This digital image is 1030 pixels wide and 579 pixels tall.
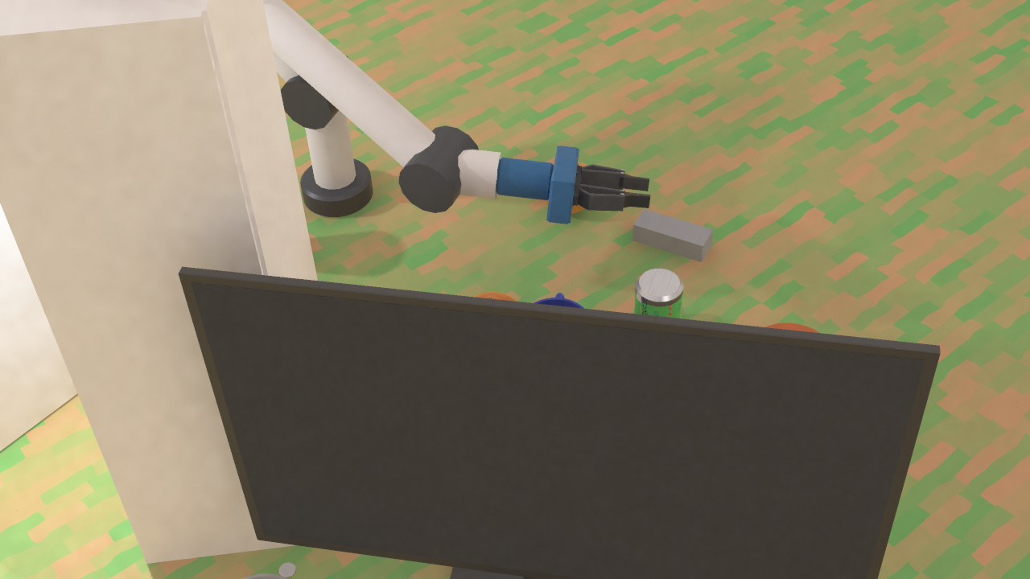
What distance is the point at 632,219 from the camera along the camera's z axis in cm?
170.9

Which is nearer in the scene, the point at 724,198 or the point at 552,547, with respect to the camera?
the point at 552,547

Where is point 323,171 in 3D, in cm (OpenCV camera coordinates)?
(-25.3, -15.5, 170.3)

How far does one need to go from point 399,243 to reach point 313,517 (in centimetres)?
55.6

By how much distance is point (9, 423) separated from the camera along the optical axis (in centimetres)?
145.0

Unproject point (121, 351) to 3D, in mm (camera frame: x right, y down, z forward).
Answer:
(-344, 54, 1130)

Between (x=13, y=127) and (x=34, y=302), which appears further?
(x=34, y=302)

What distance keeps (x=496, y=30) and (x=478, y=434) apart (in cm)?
110.8

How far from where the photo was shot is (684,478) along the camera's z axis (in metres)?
1.07

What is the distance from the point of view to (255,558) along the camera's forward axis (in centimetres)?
134.4

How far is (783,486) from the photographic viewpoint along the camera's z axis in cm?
105.2

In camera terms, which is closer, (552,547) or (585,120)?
(552,547)

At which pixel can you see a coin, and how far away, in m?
(287, 570), 1.329 m

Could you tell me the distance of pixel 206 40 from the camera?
929 millimetres

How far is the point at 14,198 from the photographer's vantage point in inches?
39.53

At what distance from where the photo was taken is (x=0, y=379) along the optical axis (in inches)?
55.61

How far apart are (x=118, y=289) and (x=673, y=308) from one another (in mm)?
611

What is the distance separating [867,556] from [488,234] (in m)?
0.75
